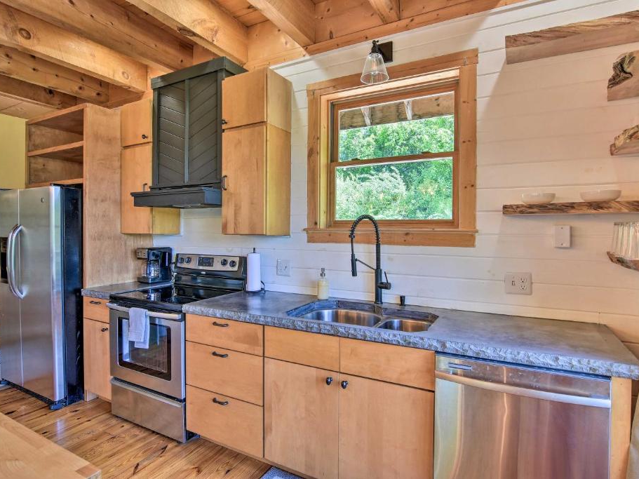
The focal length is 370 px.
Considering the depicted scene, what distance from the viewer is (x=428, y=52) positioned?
213 centimetres

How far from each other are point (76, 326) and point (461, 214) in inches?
115

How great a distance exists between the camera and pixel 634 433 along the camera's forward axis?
120 cm

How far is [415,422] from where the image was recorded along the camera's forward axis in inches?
61.2

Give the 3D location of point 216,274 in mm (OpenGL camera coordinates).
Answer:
(-786, -268, -2816)

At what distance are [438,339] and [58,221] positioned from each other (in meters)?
2.78

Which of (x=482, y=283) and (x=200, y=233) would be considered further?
(x=200, y=233)

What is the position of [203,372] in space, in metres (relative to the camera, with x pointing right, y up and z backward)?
(-0.67, -0.77, -2.15)

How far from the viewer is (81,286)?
2893 millimetres

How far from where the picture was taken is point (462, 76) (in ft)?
6.66

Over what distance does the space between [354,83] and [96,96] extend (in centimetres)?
283

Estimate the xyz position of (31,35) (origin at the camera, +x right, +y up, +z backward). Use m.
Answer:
(-2.02, 1.43, -2.61)

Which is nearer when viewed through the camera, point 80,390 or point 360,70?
point 360,70

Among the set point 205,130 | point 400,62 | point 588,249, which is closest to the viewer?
point 588,249

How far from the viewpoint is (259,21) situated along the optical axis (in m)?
2.72

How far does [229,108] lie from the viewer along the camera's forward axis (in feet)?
8.23

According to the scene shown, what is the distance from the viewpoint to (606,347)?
4.56 ft

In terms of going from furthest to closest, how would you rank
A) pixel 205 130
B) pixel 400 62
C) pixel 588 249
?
pixel 205 130
pixel 400 62
pixel 588 249

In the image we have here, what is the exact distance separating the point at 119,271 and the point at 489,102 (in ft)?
9.85

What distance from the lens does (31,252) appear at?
2855 millimetres

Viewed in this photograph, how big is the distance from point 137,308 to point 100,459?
874mm

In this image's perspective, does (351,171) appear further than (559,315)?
Yes

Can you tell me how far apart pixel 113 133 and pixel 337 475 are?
2997 mm
